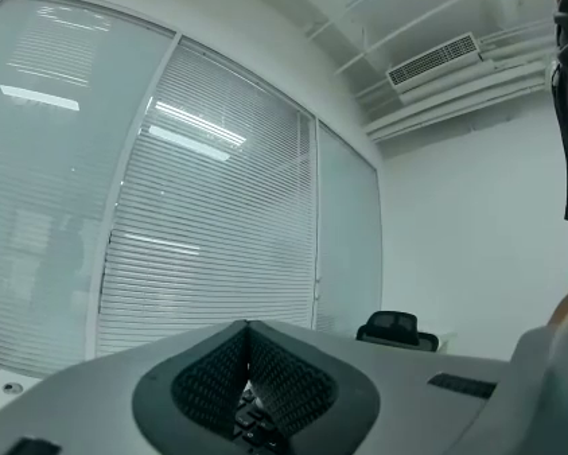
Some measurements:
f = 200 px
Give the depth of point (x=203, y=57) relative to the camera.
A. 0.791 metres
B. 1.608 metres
A. 0.791 metres

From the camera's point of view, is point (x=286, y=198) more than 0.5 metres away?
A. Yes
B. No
A. Yes

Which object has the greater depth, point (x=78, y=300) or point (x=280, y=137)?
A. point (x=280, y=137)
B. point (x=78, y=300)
A. point (x=280, y=137)

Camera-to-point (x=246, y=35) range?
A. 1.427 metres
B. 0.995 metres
B. 0.995 metres

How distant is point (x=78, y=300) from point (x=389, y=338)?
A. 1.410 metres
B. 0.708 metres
A. 1.410 metres

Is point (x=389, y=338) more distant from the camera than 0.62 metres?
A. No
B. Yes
B. Yes

